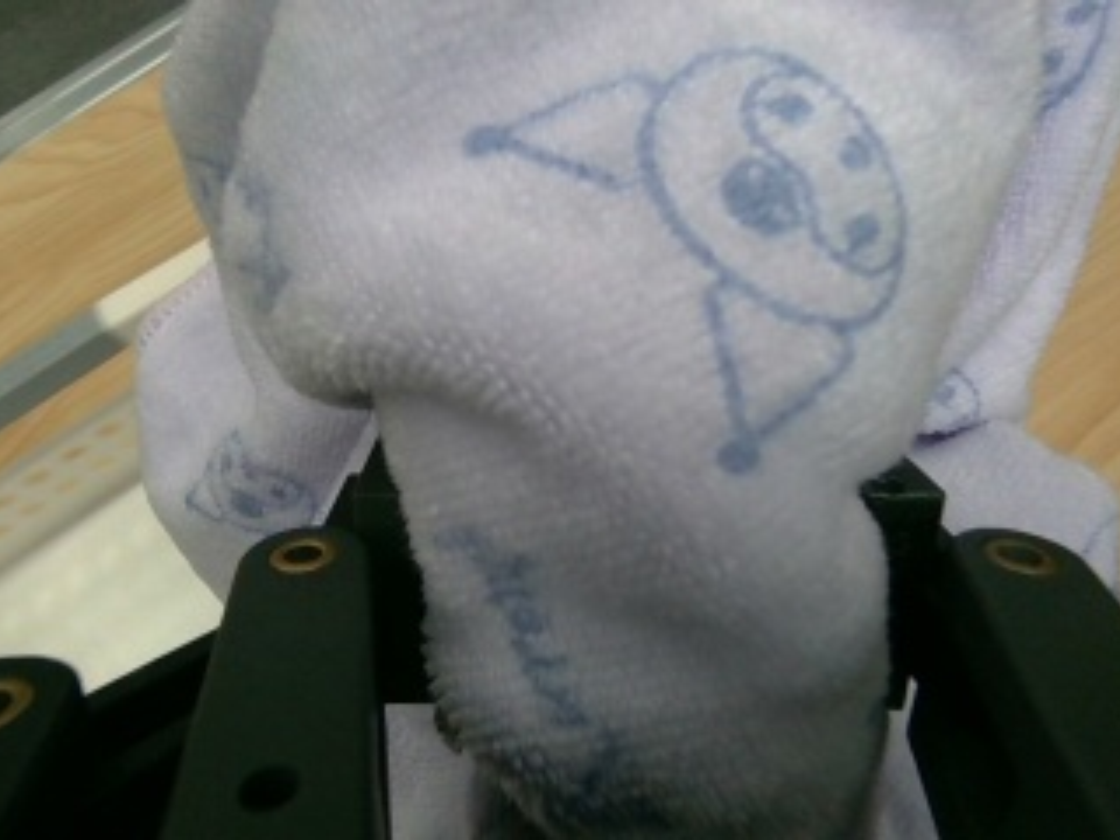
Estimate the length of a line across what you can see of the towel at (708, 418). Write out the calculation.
True span ≈ 15.5 cm
Opposite edges: (141, 418), (1016, 418)
Apparent span = 1016 - 141 = 875 px
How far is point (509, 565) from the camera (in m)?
0.067
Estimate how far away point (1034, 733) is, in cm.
5.3
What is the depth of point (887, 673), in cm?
7.6
